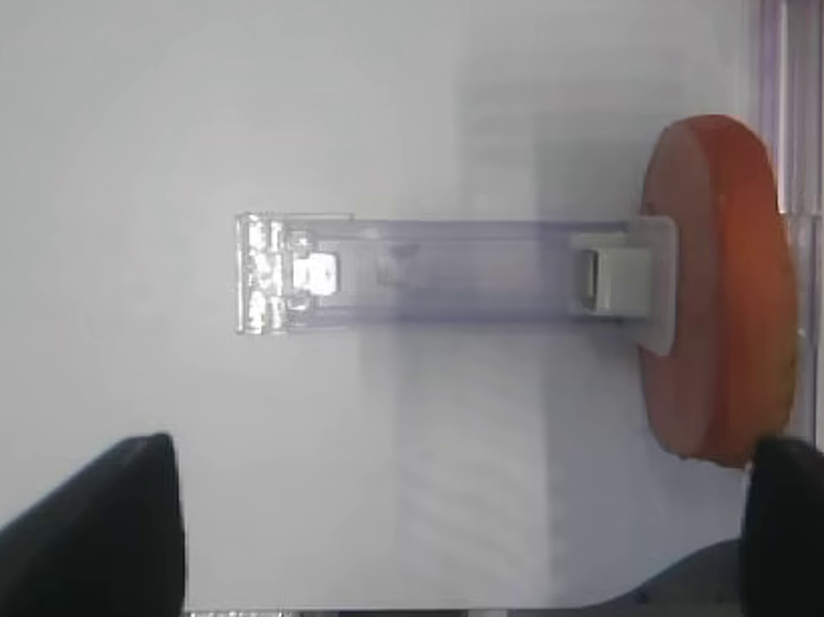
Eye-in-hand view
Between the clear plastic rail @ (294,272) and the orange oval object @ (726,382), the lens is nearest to the orange oval object.
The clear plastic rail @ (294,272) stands 44 mm high.
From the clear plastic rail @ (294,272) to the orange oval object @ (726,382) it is 146 mm.
